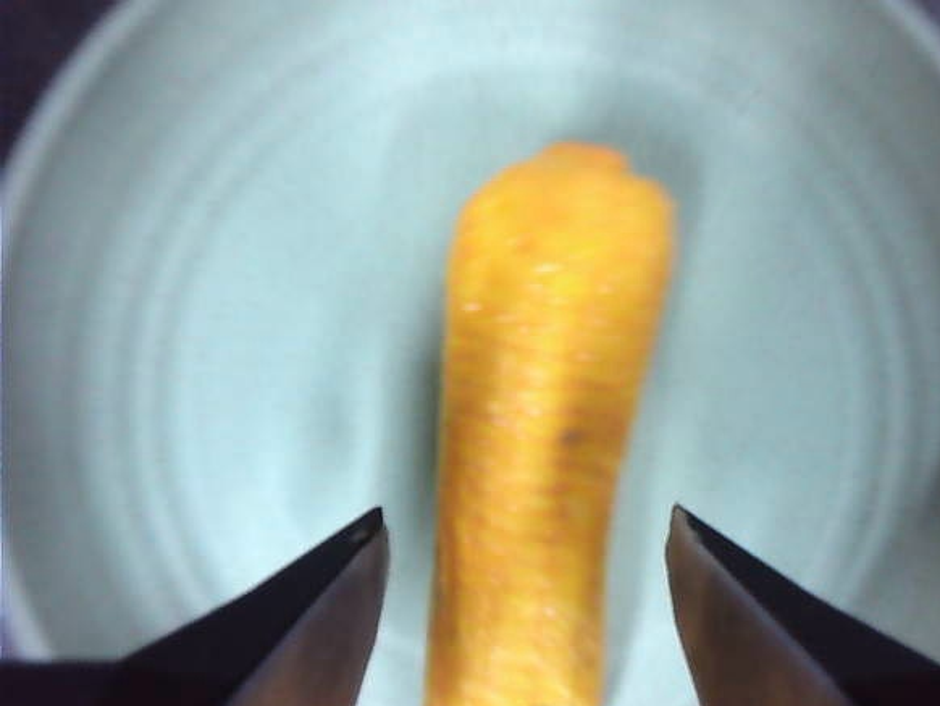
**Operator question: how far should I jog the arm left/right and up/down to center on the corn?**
right: 0.2 cm and up: 1.7 cm

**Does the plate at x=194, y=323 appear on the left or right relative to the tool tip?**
left

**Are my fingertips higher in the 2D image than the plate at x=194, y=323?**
no

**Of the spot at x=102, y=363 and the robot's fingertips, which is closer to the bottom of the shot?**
the robot's fingertips

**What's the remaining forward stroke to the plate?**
about 2.9 cm

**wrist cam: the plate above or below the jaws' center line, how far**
up: 3.0 cm

